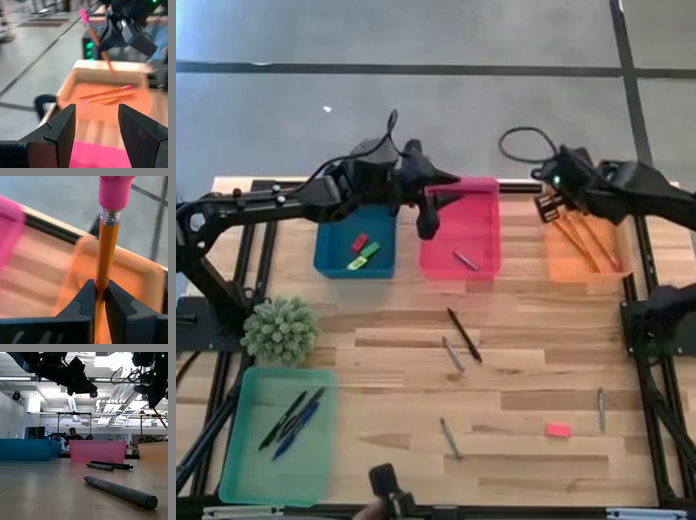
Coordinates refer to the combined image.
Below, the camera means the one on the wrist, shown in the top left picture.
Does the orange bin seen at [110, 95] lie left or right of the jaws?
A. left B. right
B
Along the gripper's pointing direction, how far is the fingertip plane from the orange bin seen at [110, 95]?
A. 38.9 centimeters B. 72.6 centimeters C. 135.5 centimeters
A
